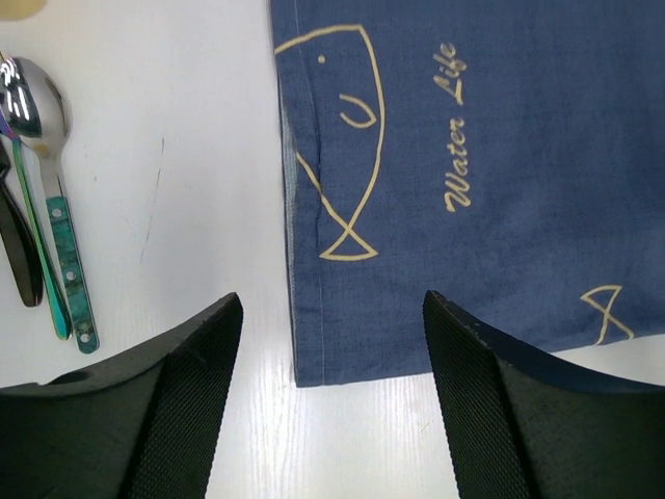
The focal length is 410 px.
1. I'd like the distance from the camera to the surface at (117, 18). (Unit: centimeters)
I'd estimate 31.9 cm.
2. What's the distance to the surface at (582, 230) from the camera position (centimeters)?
It's 38.4 cm away.
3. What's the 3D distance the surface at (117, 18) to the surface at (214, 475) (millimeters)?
It's about 364 mm.
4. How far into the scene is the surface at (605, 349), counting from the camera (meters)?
0.386 m, roughly.
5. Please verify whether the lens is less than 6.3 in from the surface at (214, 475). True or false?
false
